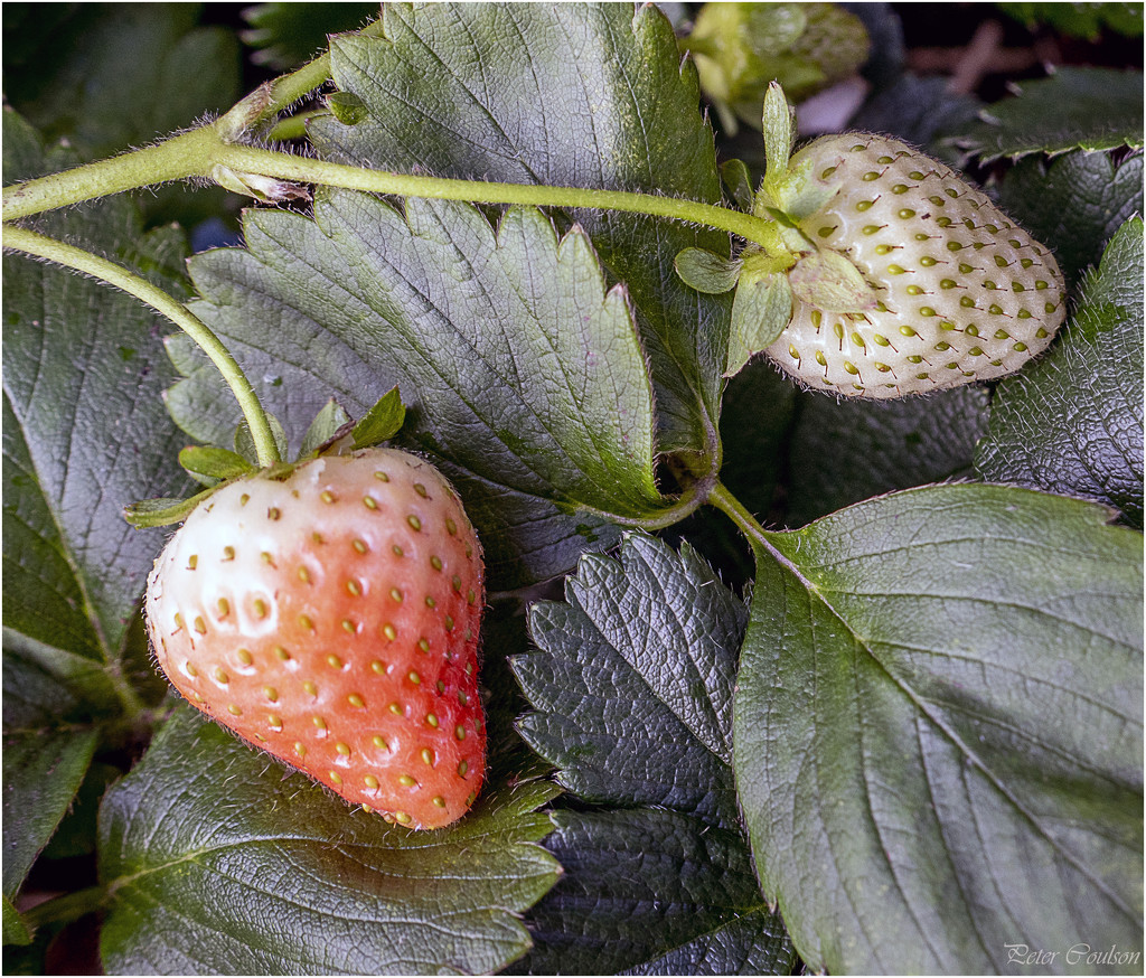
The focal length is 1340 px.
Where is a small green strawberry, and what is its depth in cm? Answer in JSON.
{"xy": [879, 270], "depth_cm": 10.9}
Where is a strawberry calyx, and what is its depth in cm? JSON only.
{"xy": [245, 458], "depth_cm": 11.4}
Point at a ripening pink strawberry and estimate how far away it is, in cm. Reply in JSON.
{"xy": [335, 628], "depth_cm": 10.5}
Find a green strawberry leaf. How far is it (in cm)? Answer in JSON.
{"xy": [449, 356], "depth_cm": 11.6}
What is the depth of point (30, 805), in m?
0.125
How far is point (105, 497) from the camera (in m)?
0.135
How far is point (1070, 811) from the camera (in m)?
0.098
